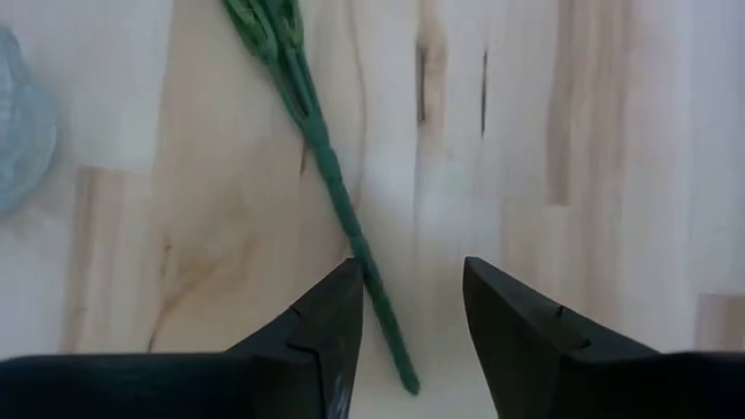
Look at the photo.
> You're trying to reach the green stem located at column 336, row 204. Move left or right? Use a full sentence.
The green stem located at column 336, row 204 is positioned to the gripper's left.
> How far do you have to raise or lower the gripper, in its own frame, to point straight at the green stem located at column 336, row 204 (inches)? Use a full sentence.
Relative to where the jaws point in the wrist view, the green stem located at column 336, row 204 is 0.7 inches up.
> Suppose you drive the end effector forward by 1 inch. Would you still come up short of the green stem located at column 336, row 204?
no
